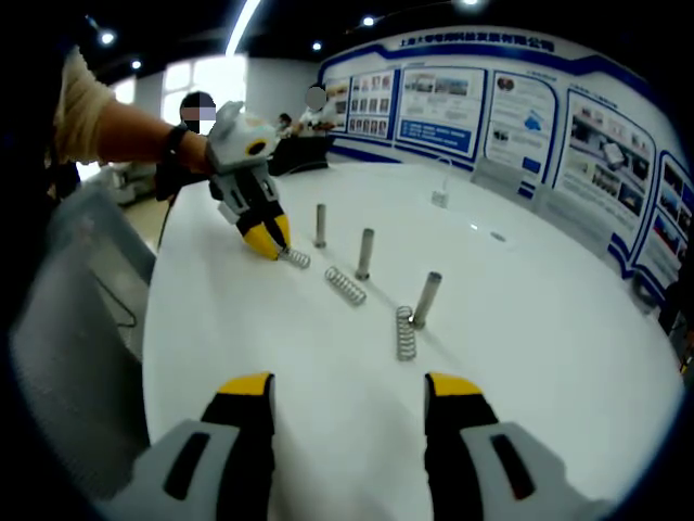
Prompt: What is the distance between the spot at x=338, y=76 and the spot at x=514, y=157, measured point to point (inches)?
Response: Straight line: 132.5 in.

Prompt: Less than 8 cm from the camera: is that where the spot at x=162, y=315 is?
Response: No.

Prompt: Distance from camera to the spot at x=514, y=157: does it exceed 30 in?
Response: Yes.

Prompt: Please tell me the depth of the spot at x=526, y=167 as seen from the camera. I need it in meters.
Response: Approximately 1.413 m.

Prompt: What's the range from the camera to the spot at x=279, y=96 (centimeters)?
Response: I'd estimate 339.8 cm.

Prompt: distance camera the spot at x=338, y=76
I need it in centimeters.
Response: Close to 303.5 cm.

